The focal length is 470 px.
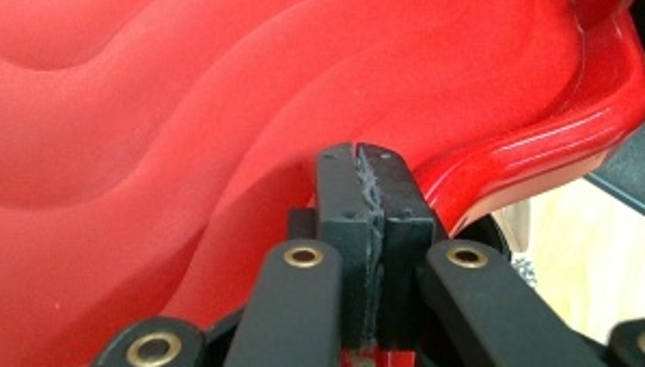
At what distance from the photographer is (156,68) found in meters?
0.130

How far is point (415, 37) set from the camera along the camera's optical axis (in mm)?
157

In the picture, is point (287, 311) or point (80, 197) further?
point (80, 197)

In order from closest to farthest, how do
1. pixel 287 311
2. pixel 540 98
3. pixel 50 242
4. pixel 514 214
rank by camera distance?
pixel 287 311
pixel 50 242
pixel 540 98
pixel 514 214

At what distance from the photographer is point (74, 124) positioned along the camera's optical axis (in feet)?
0.398

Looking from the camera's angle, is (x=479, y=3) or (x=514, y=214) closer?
(x=479, y=3)

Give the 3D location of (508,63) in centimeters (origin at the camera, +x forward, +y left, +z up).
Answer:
(16.3, -6.4, 4.1)

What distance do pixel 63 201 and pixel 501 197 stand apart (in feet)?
0.386

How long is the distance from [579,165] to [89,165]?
0.137m

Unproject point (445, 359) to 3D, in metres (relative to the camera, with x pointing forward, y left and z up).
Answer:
(0.076, -0.020, -0.028)

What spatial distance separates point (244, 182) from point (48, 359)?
0.068 metres

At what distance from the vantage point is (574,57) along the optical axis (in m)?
0.169

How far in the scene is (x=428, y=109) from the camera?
14.9 centimetres

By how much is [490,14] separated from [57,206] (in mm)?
153

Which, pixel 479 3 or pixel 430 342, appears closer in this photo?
pixel 430 342

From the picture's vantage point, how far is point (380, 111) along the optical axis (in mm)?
146

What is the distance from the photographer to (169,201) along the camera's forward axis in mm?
127

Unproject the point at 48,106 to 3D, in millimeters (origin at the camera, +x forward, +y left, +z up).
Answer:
(120, 72, 20)

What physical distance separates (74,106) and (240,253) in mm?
60

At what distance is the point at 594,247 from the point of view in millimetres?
494

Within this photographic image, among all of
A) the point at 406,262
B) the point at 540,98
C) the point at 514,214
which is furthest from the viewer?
the point at 514,214

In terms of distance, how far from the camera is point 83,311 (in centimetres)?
11.9
